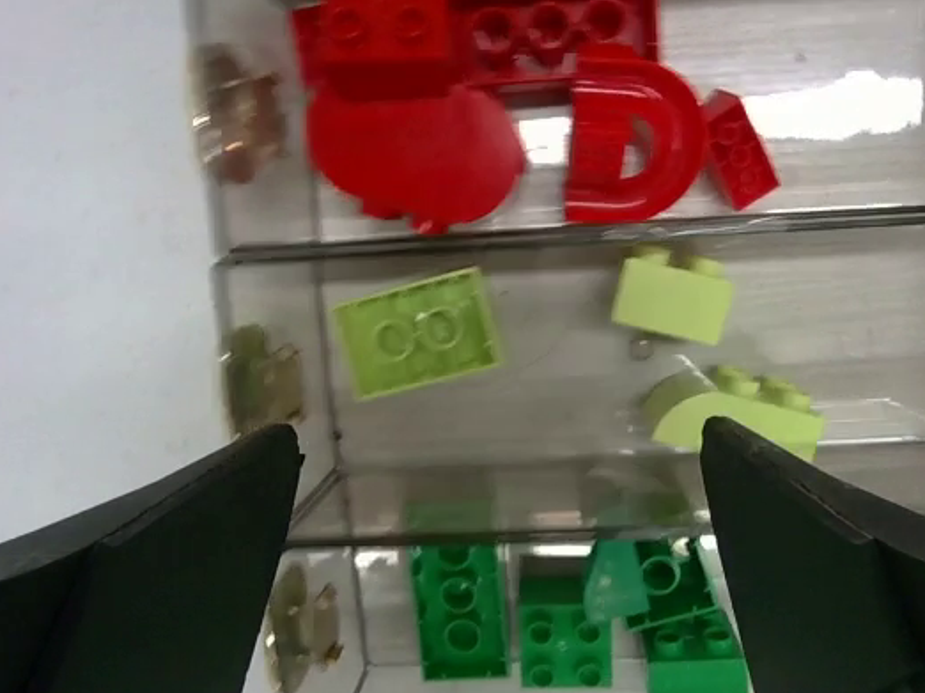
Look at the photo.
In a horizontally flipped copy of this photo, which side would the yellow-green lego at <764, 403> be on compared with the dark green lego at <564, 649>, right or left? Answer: left
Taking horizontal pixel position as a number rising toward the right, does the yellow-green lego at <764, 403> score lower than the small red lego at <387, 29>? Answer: no
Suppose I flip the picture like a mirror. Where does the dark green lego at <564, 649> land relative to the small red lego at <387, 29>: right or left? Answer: left
